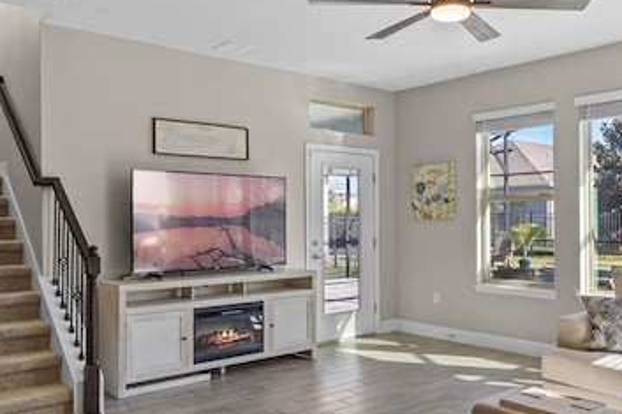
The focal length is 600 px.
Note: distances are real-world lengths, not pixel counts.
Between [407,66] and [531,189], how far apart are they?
168 centimetres

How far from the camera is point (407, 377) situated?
15.5 feet

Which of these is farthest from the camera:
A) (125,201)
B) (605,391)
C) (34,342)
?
(125,201)

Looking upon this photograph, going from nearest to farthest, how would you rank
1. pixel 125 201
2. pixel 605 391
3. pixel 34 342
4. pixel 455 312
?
pixel 605 391 < pixel 34 342 < pixel 125 201 < pixel 455 312

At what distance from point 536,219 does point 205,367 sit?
3279 millimetres

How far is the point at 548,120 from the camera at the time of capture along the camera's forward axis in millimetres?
5354

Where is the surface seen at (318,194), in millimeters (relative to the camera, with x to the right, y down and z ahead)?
(95, -120, 6287)

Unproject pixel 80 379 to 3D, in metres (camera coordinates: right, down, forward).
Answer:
(-1.46, 1.12, 4.04)

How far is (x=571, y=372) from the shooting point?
335 cm

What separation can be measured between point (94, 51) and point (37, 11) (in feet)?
1.49

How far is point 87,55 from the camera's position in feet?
16.7

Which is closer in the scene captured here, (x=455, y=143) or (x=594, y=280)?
(x=594, y=280)

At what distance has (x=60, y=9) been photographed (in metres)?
4.57

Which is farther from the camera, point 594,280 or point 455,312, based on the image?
point 455,312

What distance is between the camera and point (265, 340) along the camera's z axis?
5281 millimetres

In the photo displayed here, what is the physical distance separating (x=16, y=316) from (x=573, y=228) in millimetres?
4505

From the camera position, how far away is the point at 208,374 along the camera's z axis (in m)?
4.98

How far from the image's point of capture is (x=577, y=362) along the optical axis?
3.35 meters

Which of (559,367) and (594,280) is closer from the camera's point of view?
(559,367)

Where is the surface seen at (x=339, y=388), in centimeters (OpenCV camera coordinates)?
(22, 138, 450)

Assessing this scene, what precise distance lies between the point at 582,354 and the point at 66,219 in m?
3.64

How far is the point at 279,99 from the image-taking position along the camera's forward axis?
240 inches

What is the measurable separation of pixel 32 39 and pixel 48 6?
0.78 m
